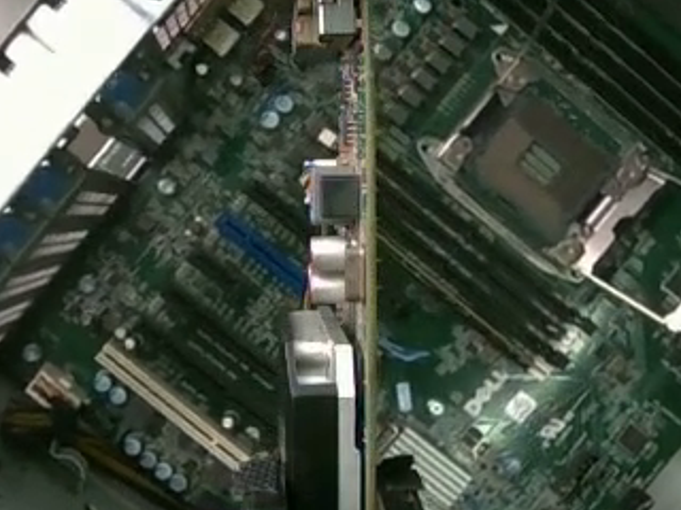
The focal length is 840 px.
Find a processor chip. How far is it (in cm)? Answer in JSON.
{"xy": [528, 160], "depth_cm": 40.0}
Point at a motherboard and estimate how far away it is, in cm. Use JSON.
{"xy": [594, 253], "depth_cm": 39.1}
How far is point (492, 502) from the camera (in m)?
0.40
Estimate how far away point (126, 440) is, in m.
0.39
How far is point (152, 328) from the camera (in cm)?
39.2
